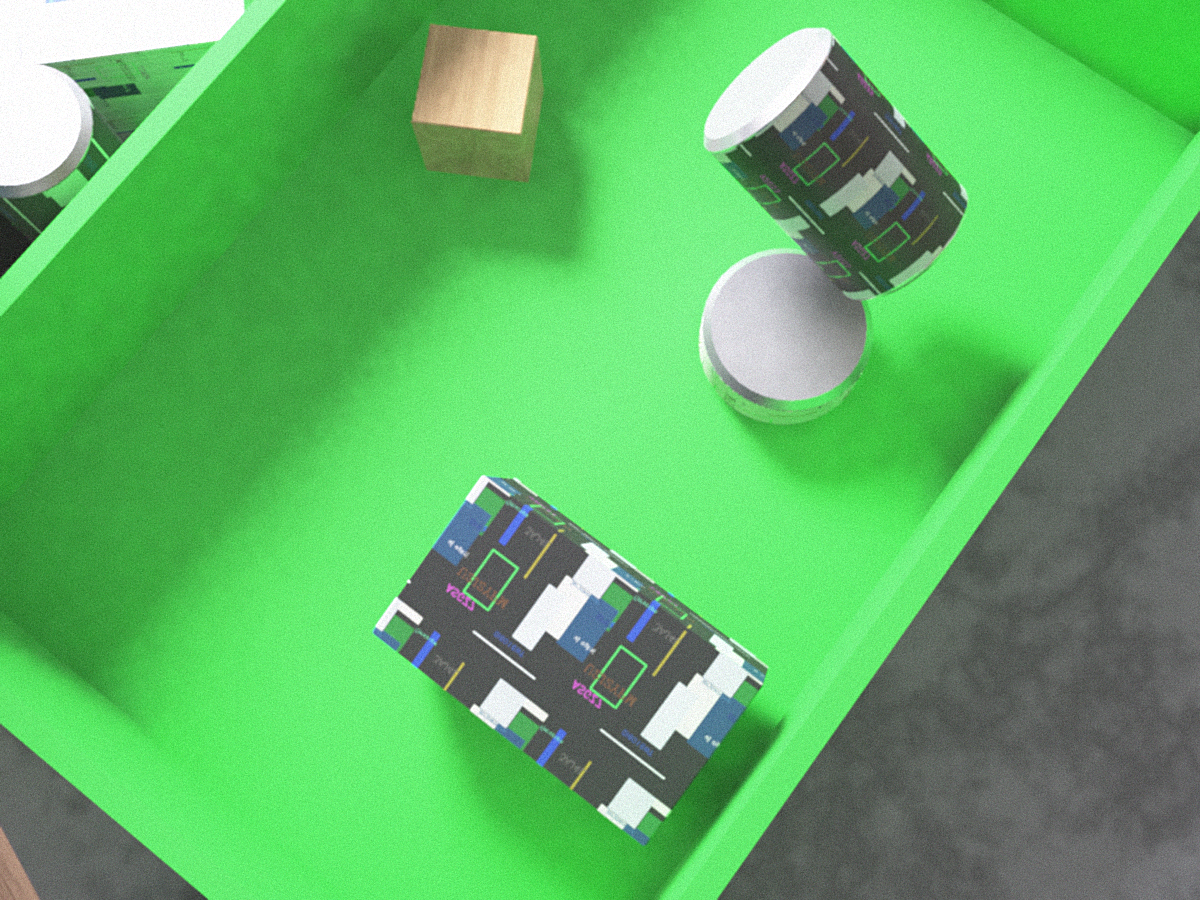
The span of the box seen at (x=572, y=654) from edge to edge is 0.096 m.
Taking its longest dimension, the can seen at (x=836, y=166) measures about 0.125 m.
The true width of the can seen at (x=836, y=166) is 0.072 m.
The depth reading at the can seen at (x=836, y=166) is 0.581 m.
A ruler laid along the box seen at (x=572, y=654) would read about 0.153 m.
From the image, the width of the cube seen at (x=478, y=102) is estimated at 0.064 m.
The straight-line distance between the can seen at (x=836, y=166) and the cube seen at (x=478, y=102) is 0.192 m.
